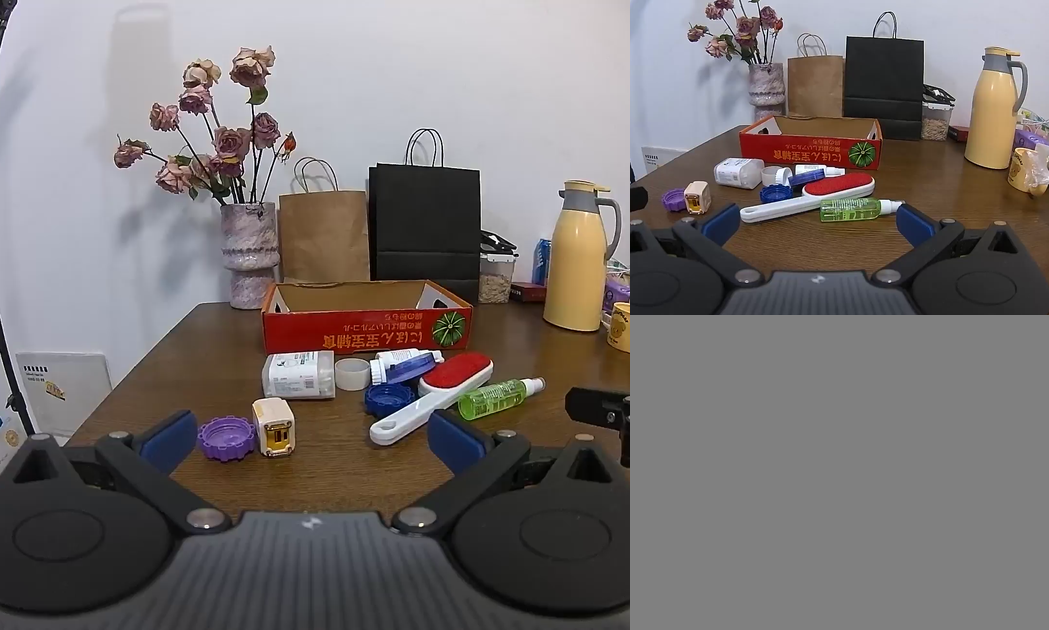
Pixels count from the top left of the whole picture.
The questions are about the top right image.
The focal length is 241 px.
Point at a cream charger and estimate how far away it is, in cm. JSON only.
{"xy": [698, 197], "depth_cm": 33.3}
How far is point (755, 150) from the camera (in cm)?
55.0
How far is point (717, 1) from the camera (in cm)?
57.7
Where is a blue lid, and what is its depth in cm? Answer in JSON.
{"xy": [775, 194], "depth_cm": 38.9}
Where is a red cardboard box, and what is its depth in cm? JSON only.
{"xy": [810, 152], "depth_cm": 52.6}
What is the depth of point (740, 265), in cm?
5.9
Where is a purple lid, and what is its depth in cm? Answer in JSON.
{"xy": [674, 200], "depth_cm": 34.5}
